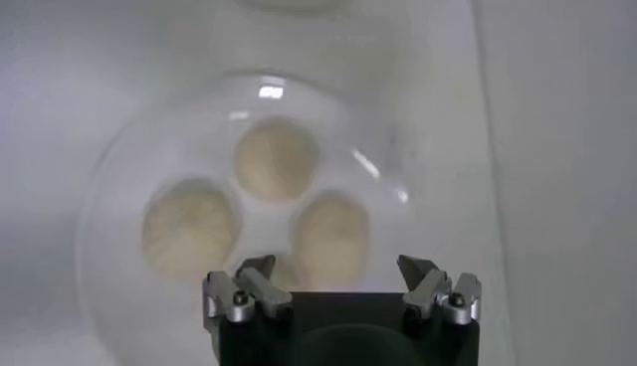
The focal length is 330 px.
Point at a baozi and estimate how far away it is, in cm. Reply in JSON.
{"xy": [277, 159], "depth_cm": 32.8}
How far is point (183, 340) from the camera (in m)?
0.293
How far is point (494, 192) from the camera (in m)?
0.393
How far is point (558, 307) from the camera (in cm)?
36.9
